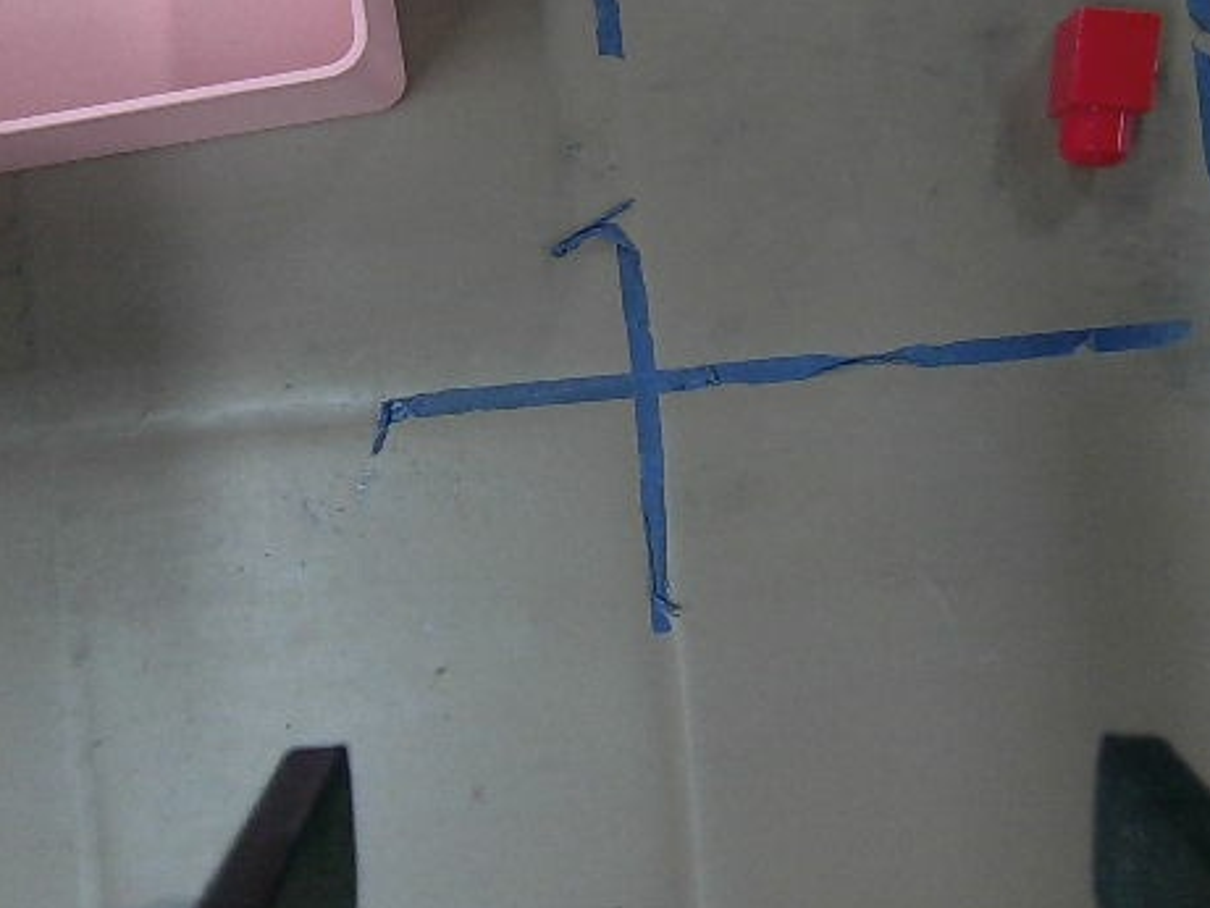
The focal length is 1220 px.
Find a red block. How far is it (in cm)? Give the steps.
Position in the image: (1103, 45)
Opposite edges: (1096, 167), (1110, 10)
Size in pixels = sqrt((1110 - 1096)^2 + (167 - 10)^2) = 158 px
Actual size: about 5.9 cm
Distance = focal length * actual size / size in pixels = 1220 * 5.9 / 158 = 45.6 cm
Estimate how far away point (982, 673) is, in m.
0.492
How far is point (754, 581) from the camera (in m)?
0.497
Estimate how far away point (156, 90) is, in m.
0.507
